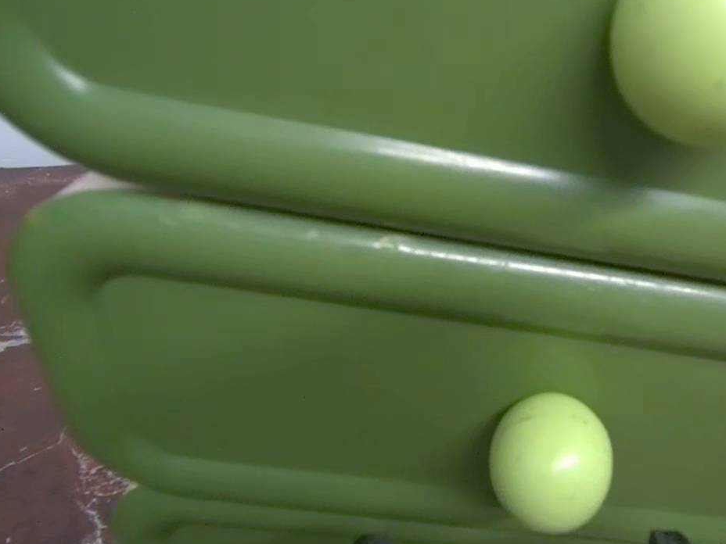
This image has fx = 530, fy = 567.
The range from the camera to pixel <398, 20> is 66 millimetres.
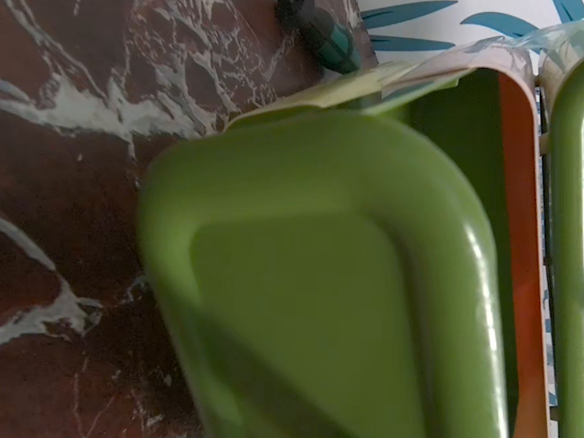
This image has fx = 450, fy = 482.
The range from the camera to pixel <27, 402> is 144 millimetres.
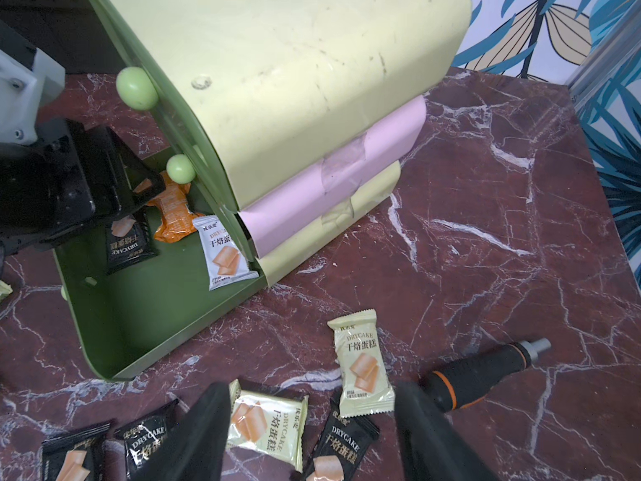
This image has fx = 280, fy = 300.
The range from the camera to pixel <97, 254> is 314 millimetres.
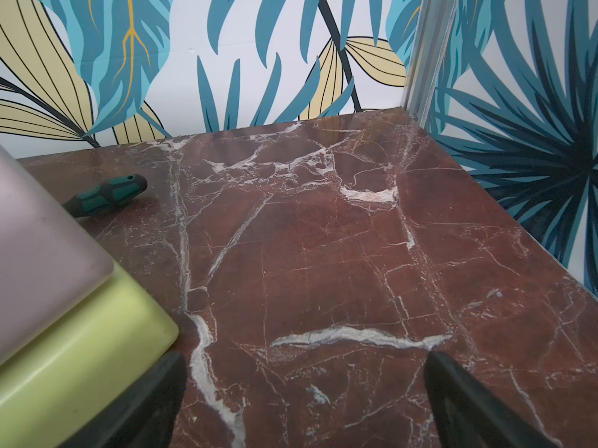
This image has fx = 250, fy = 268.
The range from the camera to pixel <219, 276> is 228 millimetres.
